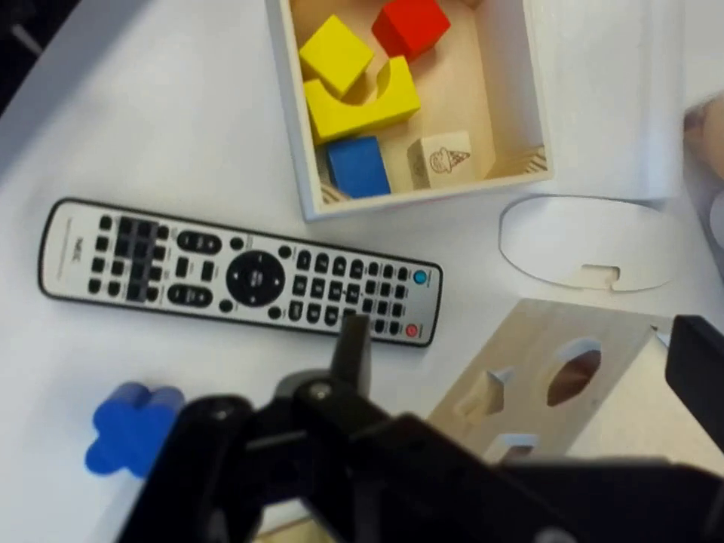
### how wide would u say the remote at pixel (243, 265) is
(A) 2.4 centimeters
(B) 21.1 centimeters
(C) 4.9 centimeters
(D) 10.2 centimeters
C

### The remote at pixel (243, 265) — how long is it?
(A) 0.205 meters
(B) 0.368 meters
A

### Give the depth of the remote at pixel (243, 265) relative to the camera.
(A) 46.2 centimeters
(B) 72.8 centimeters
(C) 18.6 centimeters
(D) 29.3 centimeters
D

